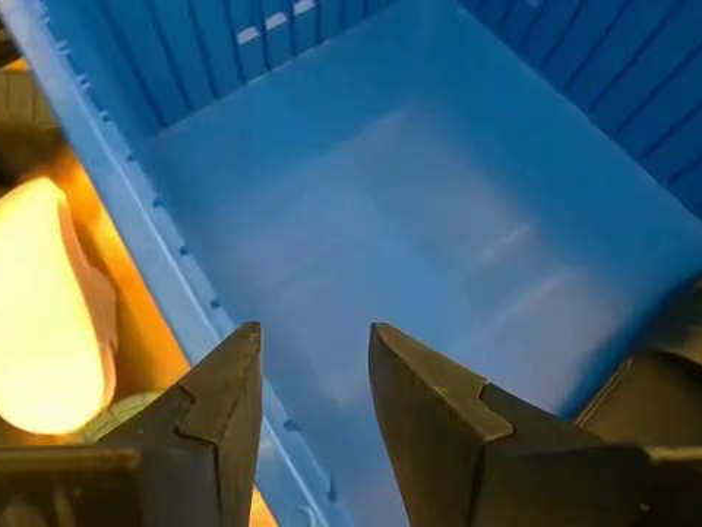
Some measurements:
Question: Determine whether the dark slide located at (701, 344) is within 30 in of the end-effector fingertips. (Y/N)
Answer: Y.

